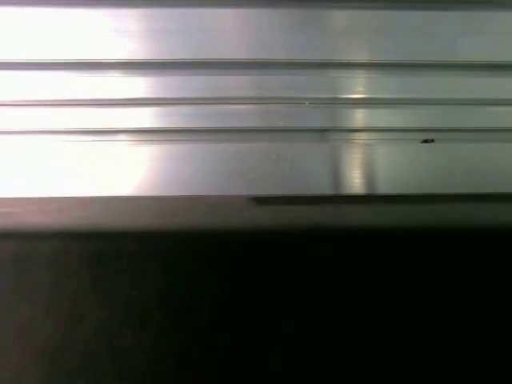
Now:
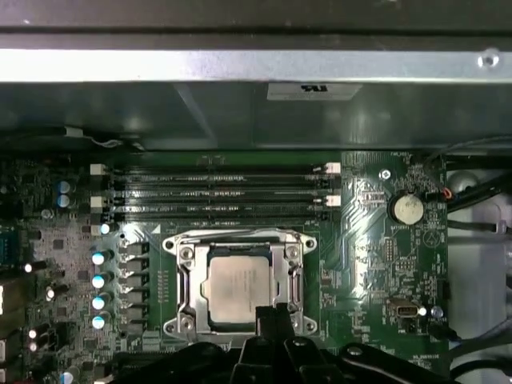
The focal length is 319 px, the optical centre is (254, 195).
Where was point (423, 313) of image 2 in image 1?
out of view
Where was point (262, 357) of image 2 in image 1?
on the gripper
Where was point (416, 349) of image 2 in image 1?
out of view
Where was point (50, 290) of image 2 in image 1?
out of view
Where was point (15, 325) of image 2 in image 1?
out of view
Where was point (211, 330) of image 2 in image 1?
out of view
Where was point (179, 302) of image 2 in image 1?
out of view
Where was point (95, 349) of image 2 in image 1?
out of view
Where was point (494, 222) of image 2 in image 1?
out of view
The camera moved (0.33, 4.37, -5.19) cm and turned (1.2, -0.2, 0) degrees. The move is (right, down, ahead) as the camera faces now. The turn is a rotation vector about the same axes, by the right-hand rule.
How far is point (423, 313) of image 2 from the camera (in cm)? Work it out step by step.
Match in image 1: out of view, so can't triangulate
Estimated depth ≈ 20.4 cm
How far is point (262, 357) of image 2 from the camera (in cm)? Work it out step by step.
Match in image 1: it moves with the camera, so can't triangulate
Estimated depth ≈ 9.9 cm
